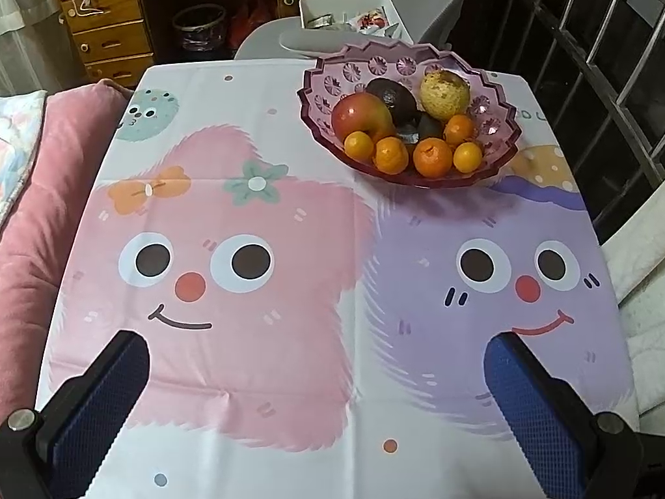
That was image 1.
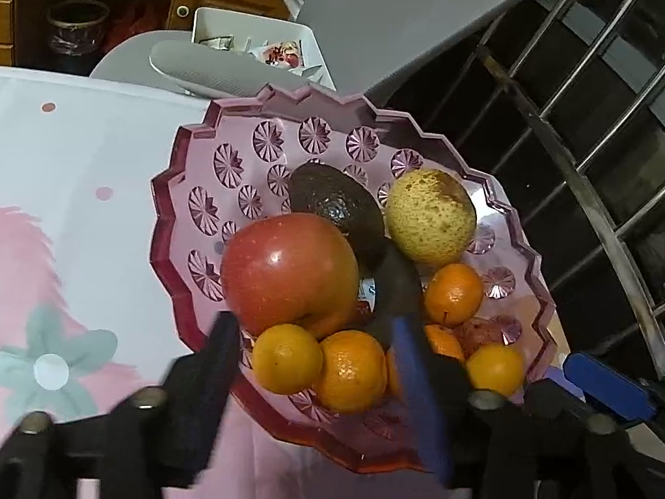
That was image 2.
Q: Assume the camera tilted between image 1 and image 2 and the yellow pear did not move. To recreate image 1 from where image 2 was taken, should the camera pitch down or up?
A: down
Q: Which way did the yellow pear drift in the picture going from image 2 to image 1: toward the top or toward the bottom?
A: toward the top
